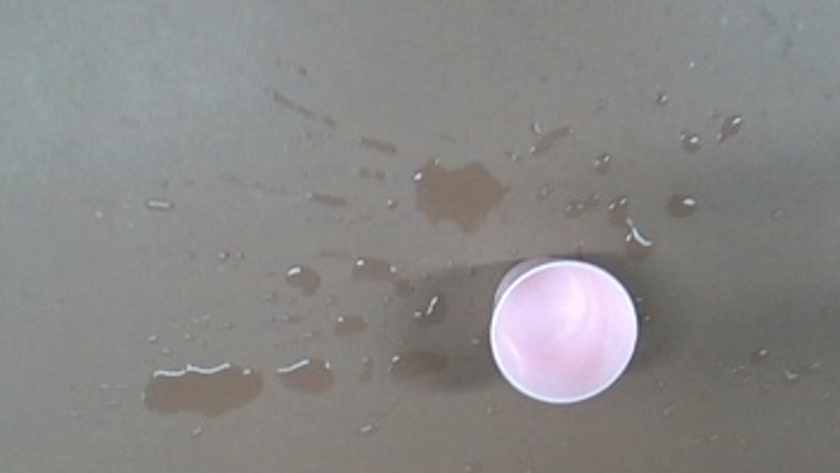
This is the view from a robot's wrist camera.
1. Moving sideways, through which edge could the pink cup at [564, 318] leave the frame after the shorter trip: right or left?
right
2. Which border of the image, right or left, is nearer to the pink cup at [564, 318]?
right
